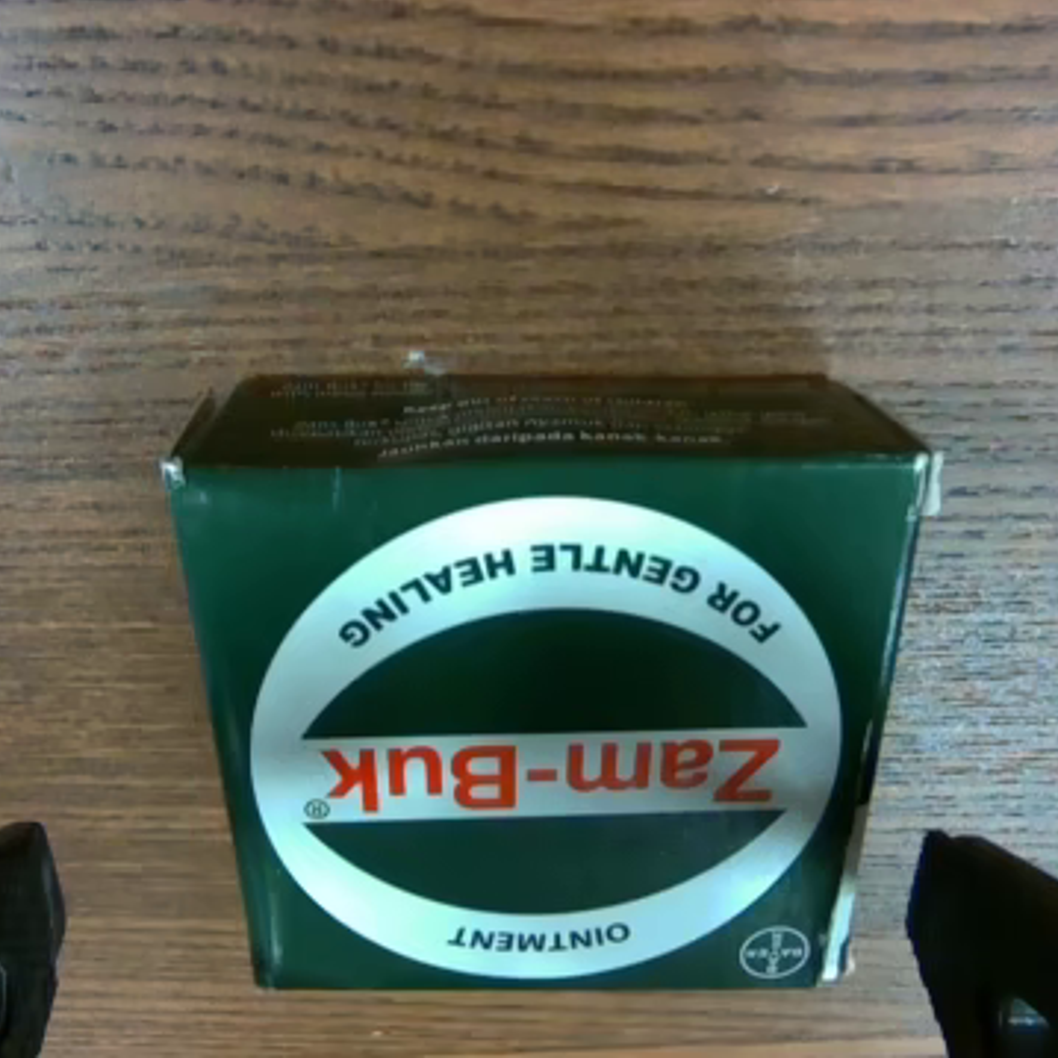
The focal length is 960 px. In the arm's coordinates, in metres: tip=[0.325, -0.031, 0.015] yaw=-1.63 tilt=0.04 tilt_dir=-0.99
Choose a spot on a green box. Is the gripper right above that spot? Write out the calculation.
Green box: at (549, 576)
Spot straight below the gripper: (508, 867)
Gap right in the picture: about 0.003 m
Gap up in the picture: about 0.032 m
Picture right, in the arm's axes = (cos(yaw), sin(yaw)) = (cos(-1.63), sin(-1.63)) = (-0.059, -0.998)
Picture up, in the arm's axes = (-sin(yaw), cos(yaw)) = (0.998, -0.059)
Move = gap right * picture right + gap up * picture up = 0.003 * (-0.059, -0.998) + 0.032 * (0.998, -0.059) = (0.032, -0.005) m
Goal = tip + move = (0.325, -0.031) + (0.032, -0.005) = (0.357, -0.036) m
Distance to move = sqrt(0.032^2 + (-0.005)^2) = 0.032 m
Lined up (within 0.02 m)? 0.032 >= 0.02, so no
